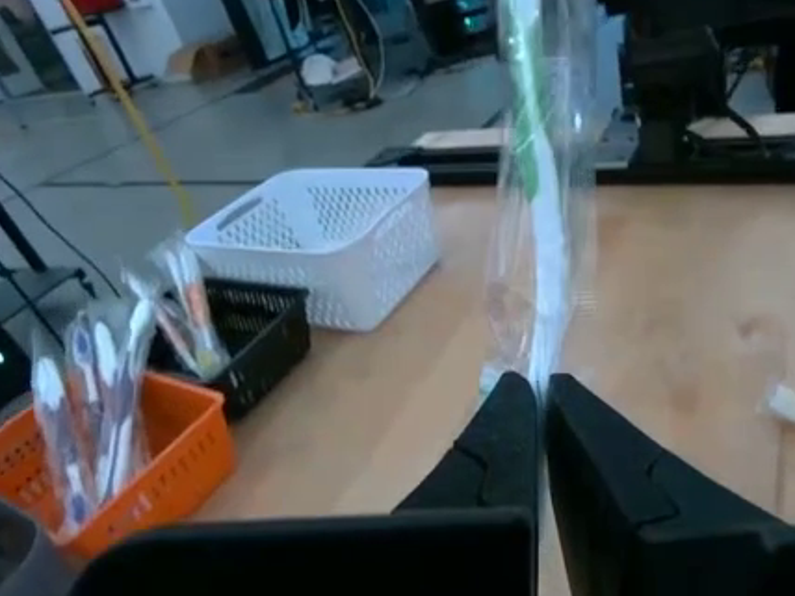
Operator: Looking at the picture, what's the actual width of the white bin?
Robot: around 8.2 inches
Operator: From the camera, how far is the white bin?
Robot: around 25.0 inches
